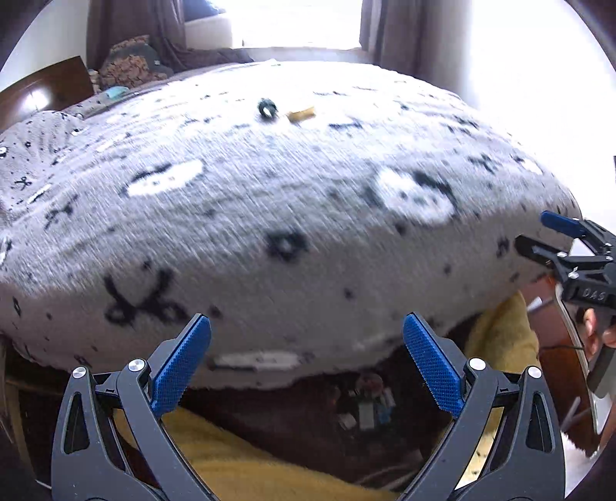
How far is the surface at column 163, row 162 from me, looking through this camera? 23.2 cm
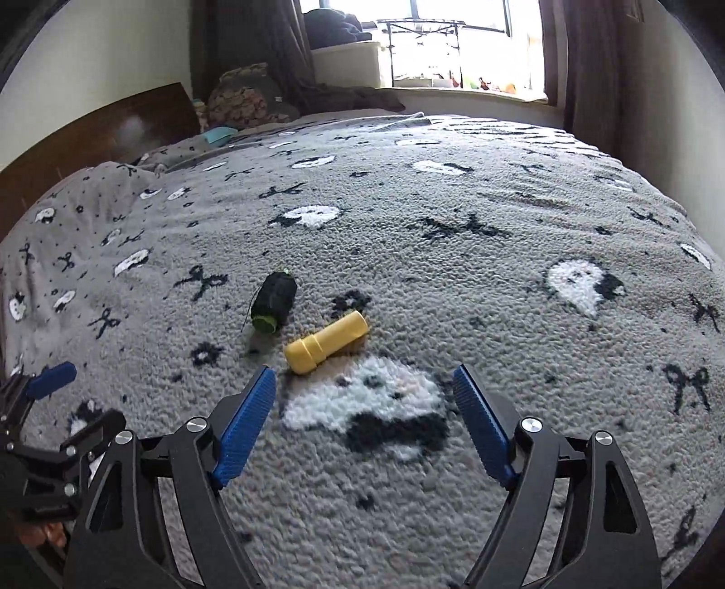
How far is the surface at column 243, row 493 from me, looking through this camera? 11.2 cm
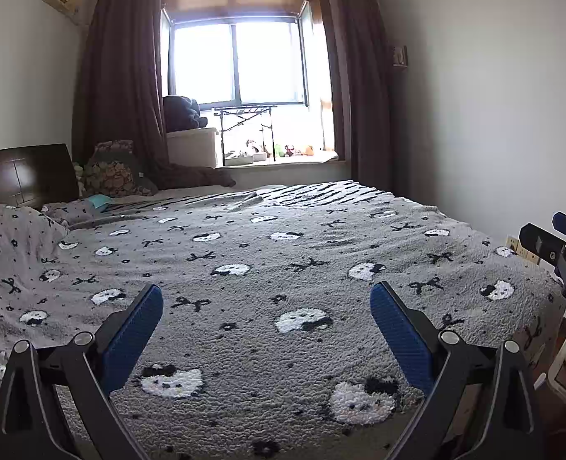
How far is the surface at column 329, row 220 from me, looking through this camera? 89.4 cm
